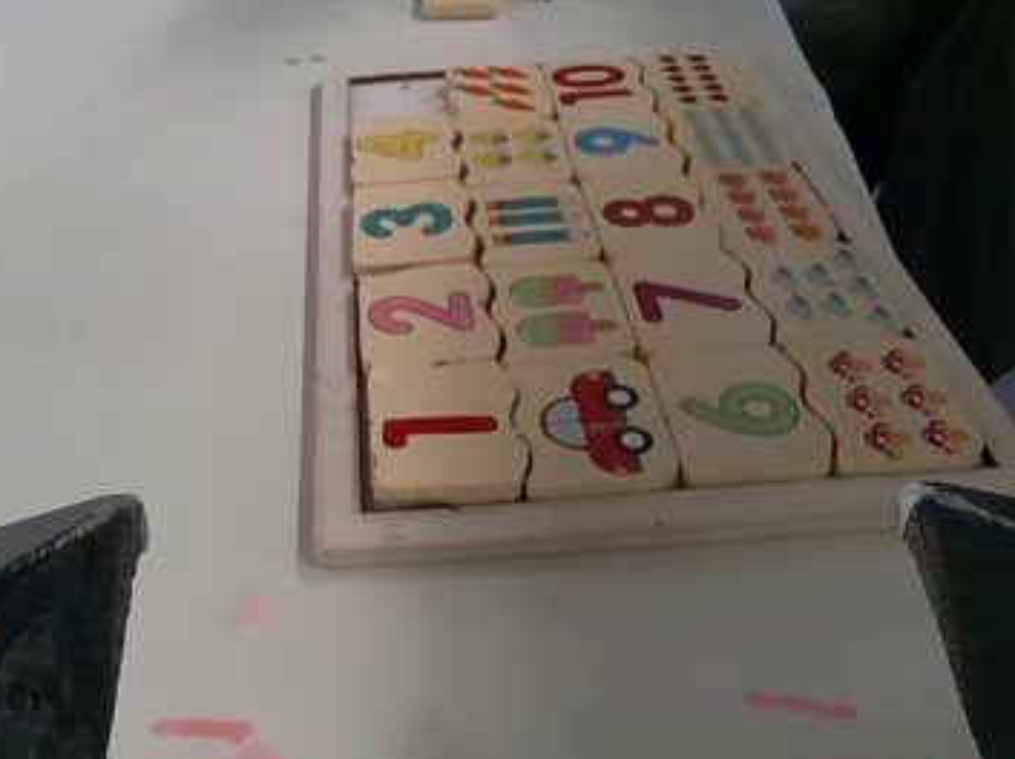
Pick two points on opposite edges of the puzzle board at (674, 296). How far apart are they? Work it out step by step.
True size ≈ 13.1 cm
Edges: (308, 322), (907, 281)
Size in pixels = √((907 − 308)² + (322 − 281)²) = 600 px
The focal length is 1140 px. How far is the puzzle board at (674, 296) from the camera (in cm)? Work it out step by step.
Distance from the camera = focal length × true size / size in pixels = 1140 × 13.1 / 600 = 24.9 cm
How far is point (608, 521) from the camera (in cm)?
19.5
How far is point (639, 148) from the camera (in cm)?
29.3
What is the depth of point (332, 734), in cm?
16.7
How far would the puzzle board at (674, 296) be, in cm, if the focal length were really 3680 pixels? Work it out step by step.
Distance from the camera = focal length × true size / size in pixels = 3680 × 13.1 / 600 = 80.3 cm
